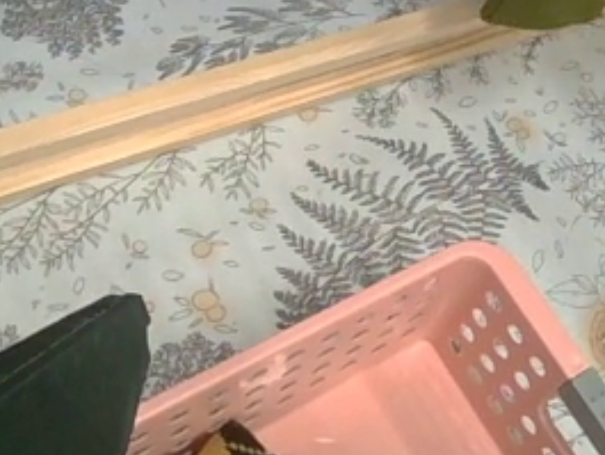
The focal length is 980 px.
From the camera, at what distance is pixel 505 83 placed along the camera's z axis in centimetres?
50.4

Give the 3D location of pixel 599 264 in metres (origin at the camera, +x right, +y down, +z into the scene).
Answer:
(0.145, 0.018, 0.463)

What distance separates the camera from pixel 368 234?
0.456 metres

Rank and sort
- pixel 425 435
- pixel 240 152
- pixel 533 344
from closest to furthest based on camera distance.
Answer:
pixel 533 344
pixel 425 435
pixel 240 152

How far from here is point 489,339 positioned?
0.384 m

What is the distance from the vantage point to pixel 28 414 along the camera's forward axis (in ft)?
0.370

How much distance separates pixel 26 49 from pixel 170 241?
120mm

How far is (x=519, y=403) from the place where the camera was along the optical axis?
0.382 meters

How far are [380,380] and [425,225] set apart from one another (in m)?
0.082

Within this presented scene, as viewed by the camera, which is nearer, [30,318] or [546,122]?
[30,318]

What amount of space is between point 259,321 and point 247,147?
0.087m

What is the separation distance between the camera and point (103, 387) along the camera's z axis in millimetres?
137

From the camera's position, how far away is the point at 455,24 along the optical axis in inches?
18.63

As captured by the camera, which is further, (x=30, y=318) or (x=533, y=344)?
(x=30, y=318)

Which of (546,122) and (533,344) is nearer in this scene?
(533,344)

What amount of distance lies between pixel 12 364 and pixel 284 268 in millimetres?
326

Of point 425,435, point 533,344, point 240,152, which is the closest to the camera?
point 533,344

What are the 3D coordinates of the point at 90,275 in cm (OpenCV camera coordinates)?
(-8.8, 2.0, 43.2)

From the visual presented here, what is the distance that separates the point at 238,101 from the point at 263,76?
0.96 inches

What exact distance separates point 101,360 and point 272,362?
21.1 cm

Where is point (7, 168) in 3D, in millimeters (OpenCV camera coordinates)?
(-119, -25, 424)

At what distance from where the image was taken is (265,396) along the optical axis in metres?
0.375

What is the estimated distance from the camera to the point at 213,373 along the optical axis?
13.11 inches
